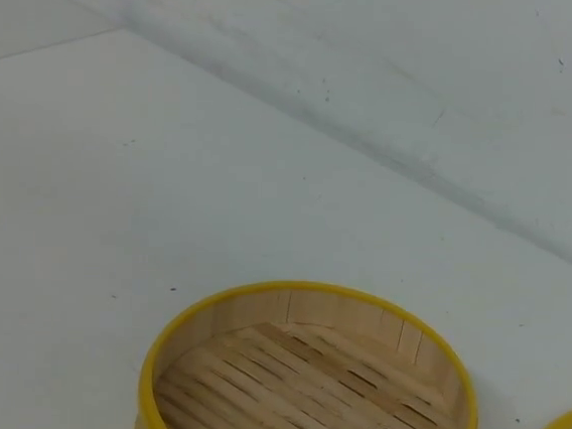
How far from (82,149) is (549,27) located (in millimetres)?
467

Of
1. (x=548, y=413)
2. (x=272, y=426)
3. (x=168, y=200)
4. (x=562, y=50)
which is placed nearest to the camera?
(x=272, y=426)

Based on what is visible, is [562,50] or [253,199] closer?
[562,50]

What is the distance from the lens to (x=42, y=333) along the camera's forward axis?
2.319 feet

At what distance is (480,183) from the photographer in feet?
3.04

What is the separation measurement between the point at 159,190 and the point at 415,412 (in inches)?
14.50

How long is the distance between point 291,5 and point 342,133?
148 millimetres

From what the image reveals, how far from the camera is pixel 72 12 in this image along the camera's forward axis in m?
1.24

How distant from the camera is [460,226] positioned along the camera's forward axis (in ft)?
2.99

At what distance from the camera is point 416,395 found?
2.145 feet

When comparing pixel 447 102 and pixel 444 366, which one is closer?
pixel 444 366

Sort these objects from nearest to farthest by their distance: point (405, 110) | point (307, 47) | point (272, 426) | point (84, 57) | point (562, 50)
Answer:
point (272, 426) → point (562, 50) → point (405, 110) → point (307, 47) → point (84, 57)

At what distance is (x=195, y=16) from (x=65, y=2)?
0.23 meters

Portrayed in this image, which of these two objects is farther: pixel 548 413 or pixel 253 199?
pixel 253 199

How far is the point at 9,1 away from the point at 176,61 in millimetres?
248

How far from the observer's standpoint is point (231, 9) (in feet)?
3.57

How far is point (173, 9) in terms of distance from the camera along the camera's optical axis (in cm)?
115.6

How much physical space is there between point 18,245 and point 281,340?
0.821 feet

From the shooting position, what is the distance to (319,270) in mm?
815

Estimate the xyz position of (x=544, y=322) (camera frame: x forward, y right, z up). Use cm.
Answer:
(78.9, 22.9, -9.6)

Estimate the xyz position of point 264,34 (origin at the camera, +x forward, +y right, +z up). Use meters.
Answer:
(1.067, -0.023, 0.204)

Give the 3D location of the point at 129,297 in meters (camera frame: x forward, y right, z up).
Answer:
(0.753, -0.124, -0.067)

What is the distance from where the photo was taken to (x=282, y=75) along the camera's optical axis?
106.7cm
